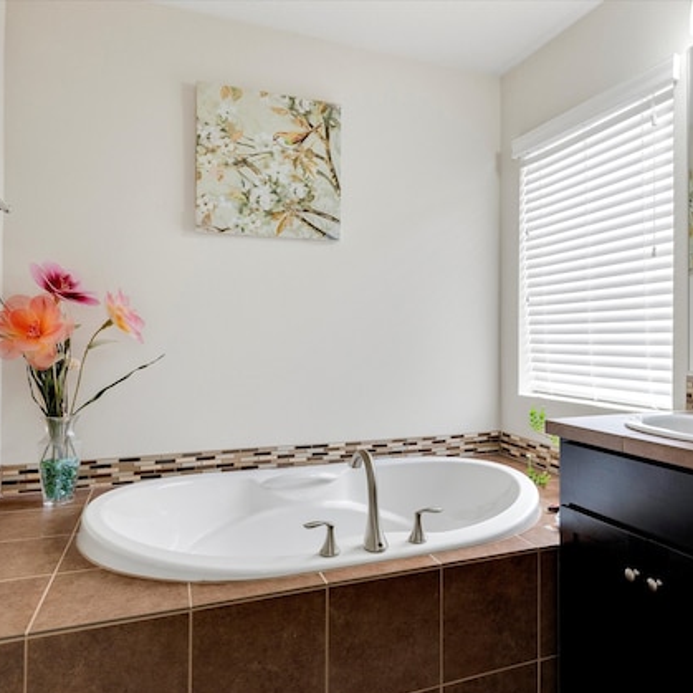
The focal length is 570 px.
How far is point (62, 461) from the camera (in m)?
2.025
